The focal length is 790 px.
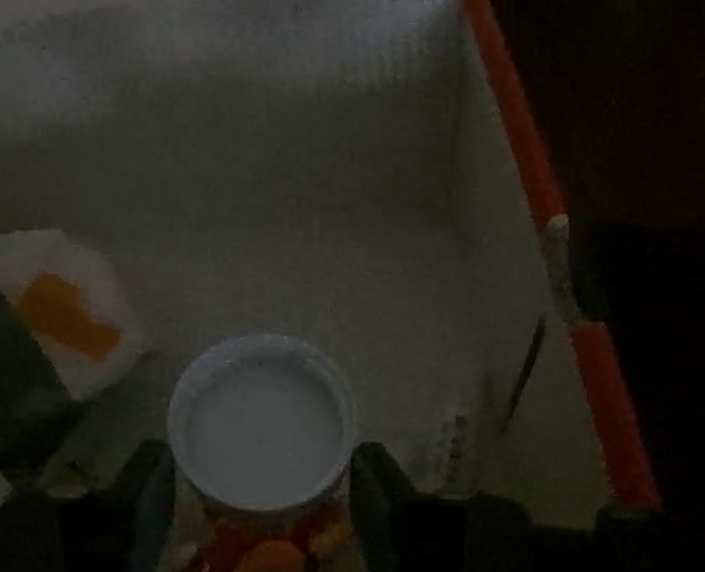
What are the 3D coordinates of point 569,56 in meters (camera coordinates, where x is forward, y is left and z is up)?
(1.538, -0.454, 0.473)

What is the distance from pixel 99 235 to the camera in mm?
287

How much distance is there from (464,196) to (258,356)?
0.15 m

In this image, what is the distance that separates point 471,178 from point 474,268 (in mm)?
32

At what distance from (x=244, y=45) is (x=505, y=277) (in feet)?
0.34

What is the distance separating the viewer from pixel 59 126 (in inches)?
9.65

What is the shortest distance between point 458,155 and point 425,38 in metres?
0.04

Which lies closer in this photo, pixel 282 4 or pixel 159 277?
pixel 282 4

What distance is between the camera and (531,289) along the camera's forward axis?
0.19 meters

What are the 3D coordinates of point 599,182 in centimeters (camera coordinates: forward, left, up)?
(135.3, -44.5, 18.6)

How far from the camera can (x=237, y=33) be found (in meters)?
0.23

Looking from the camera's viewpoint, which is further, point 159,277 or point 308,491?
point 159,277

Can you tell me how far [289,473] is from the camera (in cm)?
12.0

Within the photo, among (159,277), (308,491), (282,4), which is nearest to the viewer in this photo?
(308,491)

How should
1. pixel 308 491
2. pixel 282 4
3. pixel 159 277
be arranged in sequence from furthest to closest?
1. pixel 159 277
2. pixel 282 4
3. pixel 308 491

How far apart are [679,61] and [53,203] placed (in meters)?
1.54

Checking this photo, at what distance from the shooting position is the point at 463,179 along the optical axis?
0.26 meters

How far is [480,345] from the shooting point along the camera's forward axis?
26.3 centimetres

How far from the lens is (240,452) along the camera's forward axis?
0.12 m

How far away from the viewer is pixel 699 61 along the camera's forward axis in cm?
151.2

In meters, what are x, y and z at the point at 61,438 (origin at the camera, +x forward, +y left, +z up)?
(0.226, 0.089, -0.047)

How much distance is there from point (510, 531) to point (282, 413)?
48 millimetres
